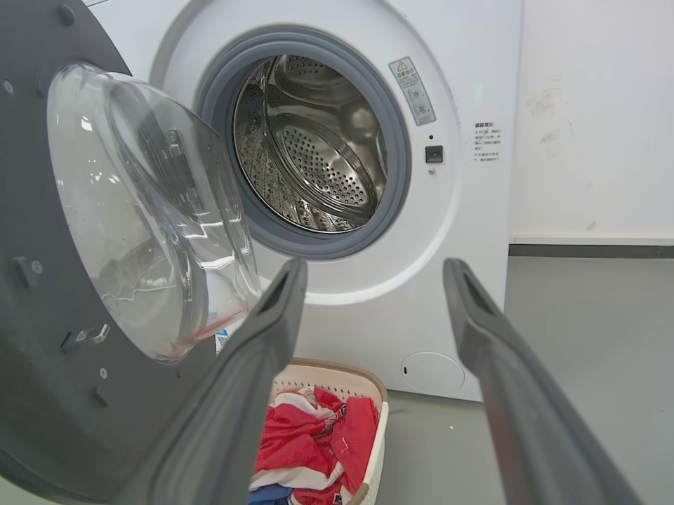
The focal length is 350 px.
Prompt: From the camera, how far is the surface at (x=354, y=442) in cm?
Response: 52.7

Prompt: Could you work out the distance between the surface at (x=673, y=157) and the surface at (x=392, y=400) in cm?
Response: 93.4

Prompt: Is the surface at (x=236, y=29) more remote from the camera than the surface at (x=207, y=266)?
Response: yes

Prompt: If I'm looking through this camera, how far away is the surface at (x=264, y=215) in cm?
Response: 64.9

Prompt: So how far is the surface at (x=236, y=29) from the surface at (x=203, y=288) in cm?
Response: 35.1

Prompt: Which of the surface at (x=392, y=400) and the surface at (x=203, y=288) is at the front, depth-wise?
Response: surface at (x=203, y=288)

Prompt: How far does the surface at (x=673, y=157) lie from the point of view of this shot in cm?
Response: 78.9

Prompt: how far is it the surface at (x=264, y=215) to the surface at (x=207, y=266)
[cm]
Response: 34.0

